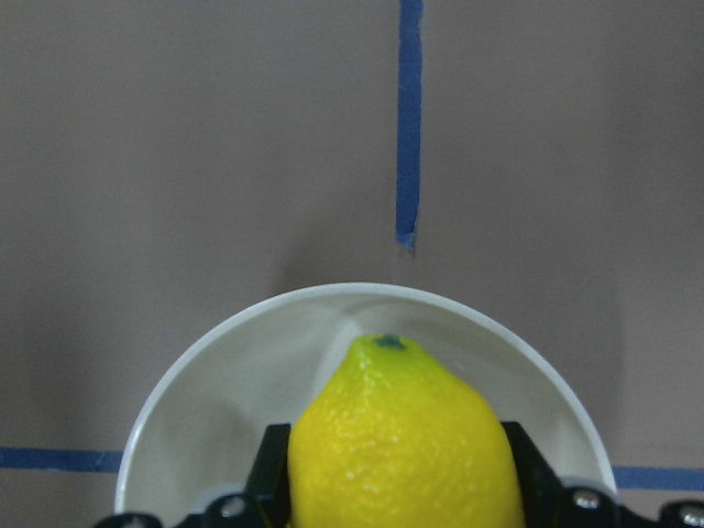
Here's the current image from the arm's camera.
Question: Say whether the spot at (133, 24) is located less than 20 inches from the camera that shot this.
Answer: yes

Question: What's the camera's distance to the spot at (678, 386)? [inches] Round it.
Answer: approximately 8 inches

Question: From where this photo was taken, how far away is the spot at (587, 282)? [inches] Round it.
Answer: approximately 8 inches

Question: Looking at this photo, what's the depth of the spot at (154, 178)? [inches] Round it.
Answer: approximately 9 inches

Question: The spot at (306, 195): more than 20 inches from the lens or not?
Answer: no

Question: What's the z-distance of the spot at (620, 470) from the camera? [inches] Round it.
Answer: approximately 8 inches

